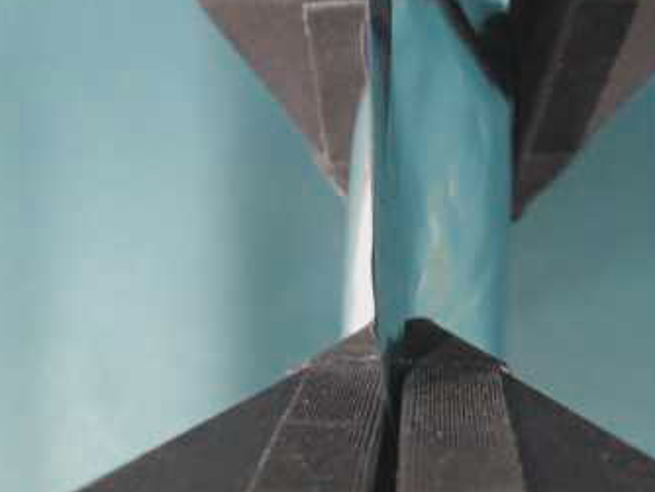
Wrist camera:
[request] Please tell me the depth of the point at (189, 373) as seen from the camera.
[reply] 31.6 cm.
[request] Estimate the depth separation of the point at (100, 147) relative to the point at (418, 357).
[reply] 16.3 cm.
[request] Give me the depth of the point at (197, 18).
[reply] 28.7 cm.
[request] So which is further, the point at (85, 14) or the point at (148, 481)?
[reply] The point at (85, 14).
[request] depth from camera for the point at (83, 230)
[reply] 30.4 cm.
